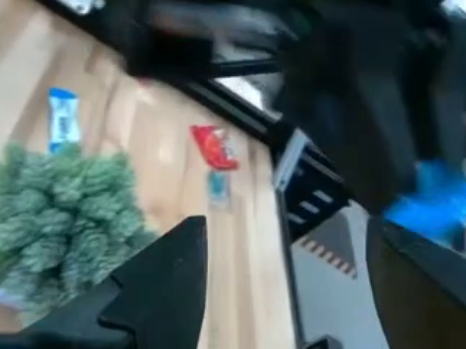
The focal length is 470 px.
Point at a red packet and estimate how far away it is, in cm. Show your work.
Location: (211, 137)
Opposite edges: (205, 126), (227, 170)
Size in the image = √((227 - 205)² + (170 - 126)²) = 49 px
Real size ≈ 8.2 cm
Depth = focal length × real size / size in the image = 470 × 8.2 / 49 = 78.7 cm
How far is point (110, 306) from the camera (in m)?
0.065
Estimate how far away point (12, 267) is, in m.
0.306
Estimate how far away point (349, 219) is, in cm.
302.7
